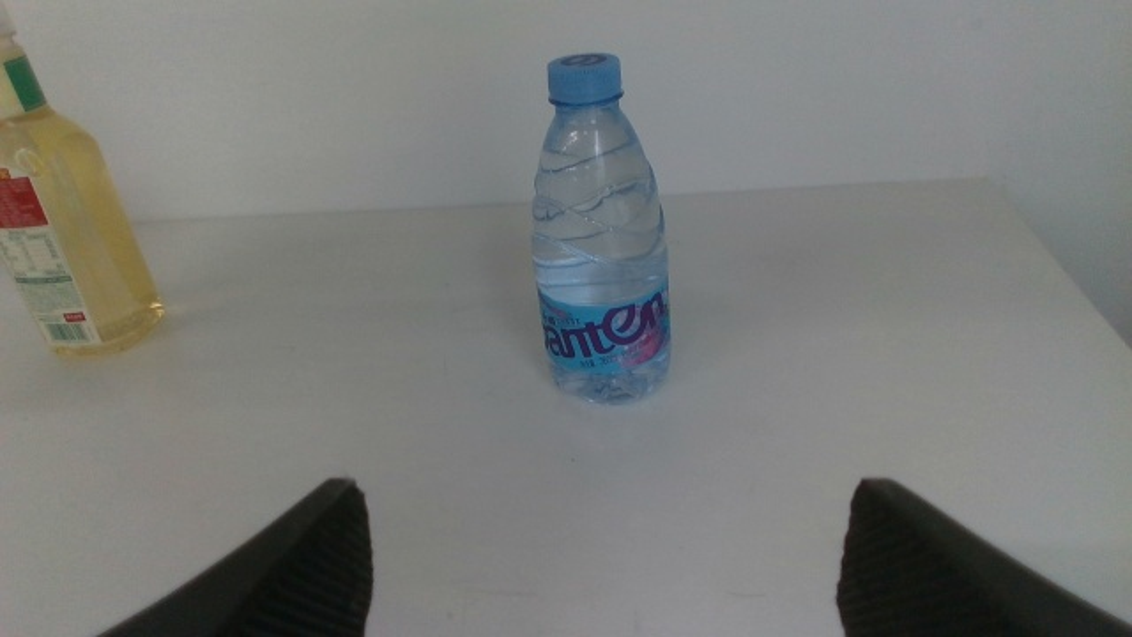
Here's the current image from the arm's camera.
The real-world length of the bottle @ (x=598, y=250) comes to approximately 6.6 inches.
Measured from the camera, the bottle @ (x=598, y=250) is 14.1 inches away.
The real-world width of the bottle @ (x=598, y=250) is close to 2.4 inches.
